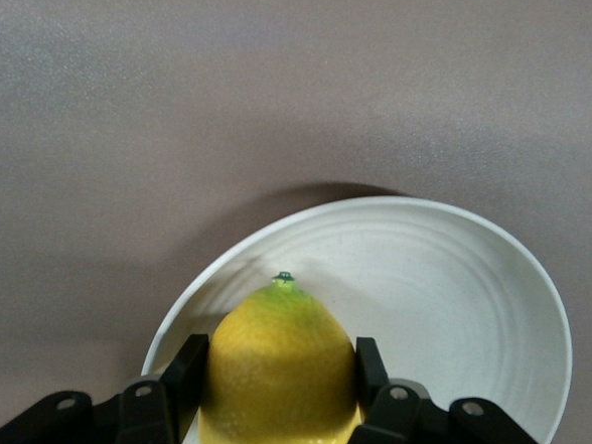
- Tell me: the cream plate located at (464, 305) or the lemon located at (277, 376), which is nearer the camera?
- The lemon, by the look of it.
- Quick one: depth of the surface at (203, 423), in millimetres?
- About 131 mm.
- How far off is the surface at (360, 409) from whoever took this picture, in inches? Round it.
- About 5 in.
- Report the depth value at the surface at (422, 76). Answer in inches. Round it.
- The surface at (422, 76) sits about 6 in away.
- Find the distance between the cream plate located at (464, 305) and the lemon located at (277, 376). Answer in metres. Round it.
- My estimate is 0.11 m.
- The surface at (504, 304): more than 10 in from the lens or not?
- nope
